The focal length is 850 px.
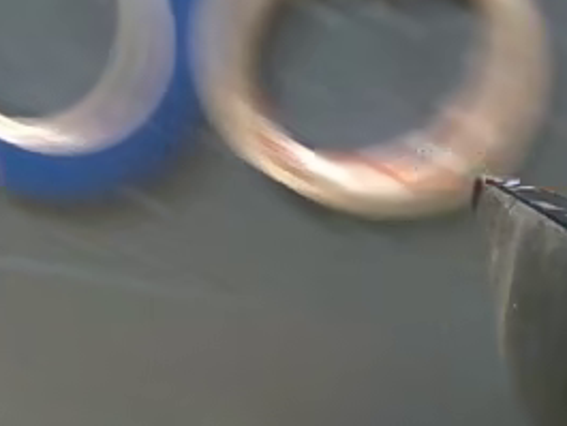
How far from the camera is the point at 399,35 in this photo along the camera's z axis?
0.256m

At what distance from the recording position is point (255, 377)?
0.326 meters

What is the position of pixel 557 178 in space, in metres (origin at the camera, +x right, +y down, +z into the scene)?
(0.084, -0.011, 0.276)

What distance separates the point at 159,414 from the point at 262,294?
0.238 ft

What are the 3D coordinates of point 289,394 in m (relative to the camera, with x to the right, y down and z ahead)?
(0.001, 0.068, 0.328)

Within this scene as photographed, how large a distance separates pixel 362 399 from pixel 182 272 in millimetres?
82

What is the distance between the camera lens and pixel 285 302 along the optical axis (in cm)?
30.9

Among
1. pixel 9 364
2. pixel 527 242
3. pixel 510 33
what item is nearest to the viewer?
pixel 527 242

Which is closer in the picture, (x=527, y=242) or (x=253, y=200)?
(x=527, y=242)

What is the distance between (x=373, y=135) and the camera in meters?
0.271

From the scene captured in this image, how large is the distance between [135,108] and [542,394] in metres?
0.180

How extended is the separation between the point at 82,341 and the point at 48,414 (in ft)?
0.139

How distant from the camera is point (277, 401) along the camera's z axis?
33.0 cm

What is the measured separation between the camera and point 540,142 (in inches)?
10.70

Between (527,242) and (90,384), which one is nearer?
(527,242)

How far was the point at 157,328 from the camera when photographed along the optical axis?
1.050 feet

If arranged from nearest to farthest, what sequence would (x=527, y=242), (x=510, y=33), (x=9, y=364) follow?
(x=527, y=242) < (x=510, y=33) < (x=9, y=364)

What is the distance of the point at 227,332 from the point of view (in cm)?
31.8

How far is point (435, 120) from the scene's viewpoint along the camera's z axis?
0.876 ft

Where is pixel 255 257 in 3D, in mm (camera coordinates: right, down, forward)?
(-11, 16, 301)

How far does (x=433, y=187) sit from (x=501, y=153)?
0.90 inches

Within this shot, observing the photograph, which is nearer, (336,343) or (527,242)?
(527,242)

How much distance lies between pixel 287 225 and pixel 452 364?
7.8cm
